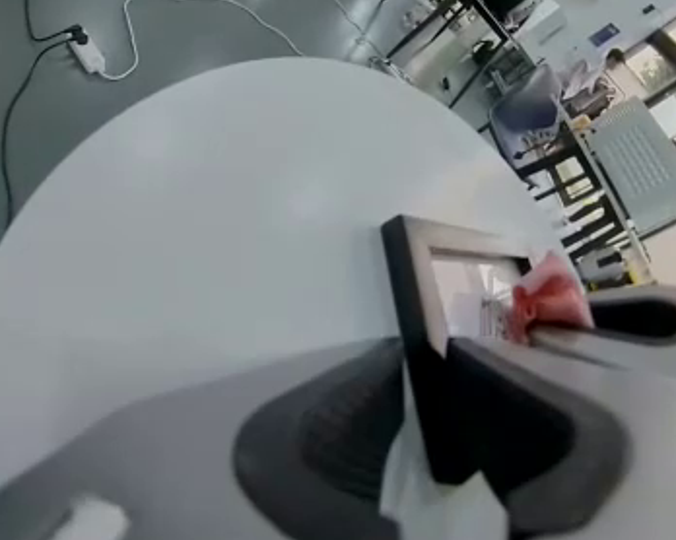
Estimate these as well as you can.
### The spot at pixel column 616, row 197 or the round white table at column 158, row 222: which one is farther away from the camera?
A. the round white table at column 158, row 222
B. the spot at pixel column 616, row 197
B

### Work out how far the spot at pixel column 498, row 307 is from the camera's viewpoint.
A. 14.5 inches
B. 6.9 inches
B

### does the spot at pixel column 667, row 22 exceed 20 inches in distance from the camera
A. No
B. Yes
B

### Depth ordering question: the spot at pixel column 327, row 67 in front of the spot at pixel column 241, row 162 relative to the camera?
A. No
B. Yes
A

